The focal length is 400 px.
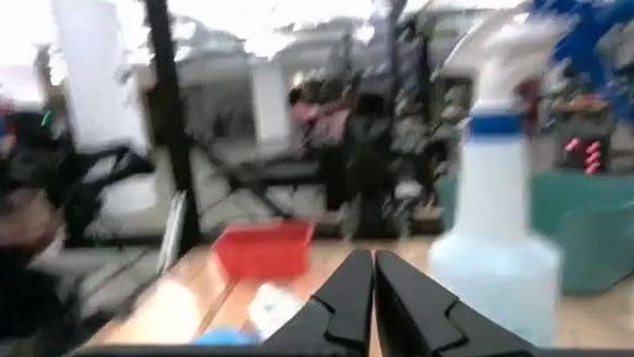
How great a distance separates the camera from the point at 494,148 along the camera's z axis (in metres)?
0.244

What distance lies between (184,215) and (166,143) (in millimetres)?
140

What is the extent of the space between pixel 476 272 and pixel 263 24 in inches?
165.84

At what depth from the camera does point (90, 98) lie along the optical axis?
111.06 inches

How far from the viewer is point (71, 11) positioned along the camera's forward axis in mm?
2680

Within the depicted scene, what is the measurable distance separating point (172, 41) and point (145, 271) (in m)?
0.409

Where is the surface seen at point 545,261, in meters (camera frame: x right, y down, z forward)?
(0.141, 0.051, 0.239)

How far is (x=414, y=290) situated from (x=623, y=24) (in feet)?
0.838

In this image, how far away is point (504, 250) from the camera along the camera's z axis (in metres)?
0.243

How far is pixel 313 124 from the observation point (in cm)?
64.3

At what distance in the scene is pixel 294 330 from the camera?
6.3cm

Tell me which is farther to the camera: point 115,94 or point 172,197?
point 115,94

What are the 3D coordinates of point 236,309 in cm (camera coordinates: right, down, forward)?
(-10.8, 17.8, 54.1)

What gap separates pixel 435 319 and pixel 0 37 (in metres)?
3.602

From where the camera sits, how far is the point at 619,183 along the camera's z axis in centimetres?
55.8

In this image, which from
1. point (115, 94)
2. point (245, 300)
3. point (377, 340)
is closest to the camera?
point (377, 340)

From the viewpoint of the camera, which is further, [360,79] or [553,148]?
[553,148]

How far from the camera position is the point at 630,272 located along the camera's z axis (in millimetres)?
513

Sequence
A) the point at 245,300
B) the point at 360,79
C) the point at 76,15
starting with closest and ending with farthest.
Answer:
the point at 245,300
the point at 360,79
the point at 76,15

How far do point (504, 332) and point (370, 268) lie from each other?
0.034 meters

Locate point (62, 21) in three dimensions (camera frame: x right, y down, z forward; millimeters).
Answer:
(-1612, -994, 2656)

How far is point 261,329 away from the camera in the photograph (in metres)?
0.443

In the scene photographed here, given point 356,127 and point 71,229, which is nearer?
point 356,127
